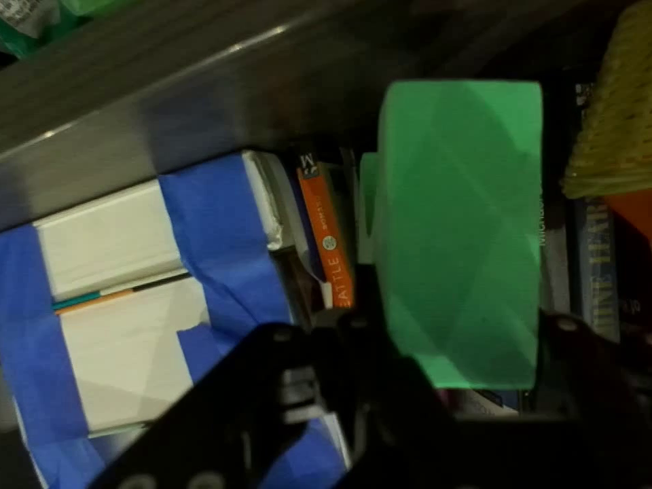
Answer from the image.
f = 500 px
Does the green block at [462, 204] fall at a range of less than 50 mm from the camera? Return a boolean.
false
Estimate the distance that separates the green block at [462, 204] and the spot at pixel [23, 366]. [millimetres]
282
Please tell me whether the spot at pixel [23, 366] or the spot at pixel [346, 30] is farther from the camera.
spot at pixel [23, 366]
Which sits in front relative to the camera, the spot at pixel [389, 167] or the spot at pixel [206, 306]?
spot at pixel [389, 167]
